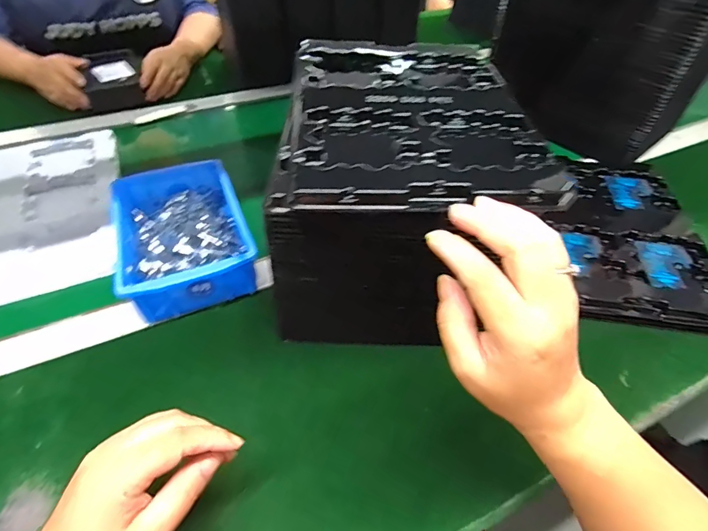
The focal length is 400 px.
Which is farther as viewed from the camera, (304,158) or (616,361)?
(616,361)

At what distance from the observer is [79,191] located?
1.863 feet

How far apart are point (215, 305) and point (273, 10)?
59.8cm

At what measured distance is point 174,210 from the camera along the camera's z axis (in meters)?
0.49

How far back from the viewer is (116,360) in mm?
395

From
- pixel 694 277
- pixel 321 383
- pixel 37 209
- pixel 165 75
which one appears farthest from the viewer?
pixel 165 75

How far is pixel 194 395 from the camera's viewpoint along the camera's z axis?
1.244ft

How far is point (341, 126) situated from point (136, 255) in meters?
0.27

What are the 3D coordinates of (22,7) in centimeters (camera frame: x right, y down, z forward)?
(-63.2, -49.2, 76.5)

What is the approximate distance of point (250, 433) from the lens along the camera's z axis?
0.36 meters

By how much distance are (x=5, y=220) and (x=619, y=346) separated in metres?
0.74

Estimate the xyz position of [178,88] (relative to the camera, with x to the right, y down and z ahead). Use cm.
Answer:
(-34.3, -34.6, 78.4)

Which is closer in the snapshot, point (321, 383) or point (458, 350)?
point (458, 350)

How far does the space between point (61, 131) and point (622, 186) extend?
2.965ft

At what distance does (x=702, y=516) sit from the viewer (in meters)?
0.24

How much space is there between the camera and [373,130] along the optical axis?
0.37 meters

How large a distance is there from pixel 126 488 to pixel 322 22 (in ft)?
2.74

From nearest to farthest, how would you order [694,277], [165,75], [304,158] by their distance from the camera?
[304,158], [694,277], [165,75]

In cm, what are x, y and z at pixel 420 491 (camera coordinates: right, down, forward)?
(5.4, 18.3, 32.5)

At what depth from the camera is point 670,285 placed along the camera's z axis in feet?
1.46

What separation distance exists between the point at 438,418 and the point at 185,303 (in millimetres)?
276

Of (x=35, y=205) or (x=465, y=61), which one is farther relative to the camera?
(x=35, y=205)

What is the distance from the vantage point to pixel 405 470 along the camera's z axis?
33.7cm
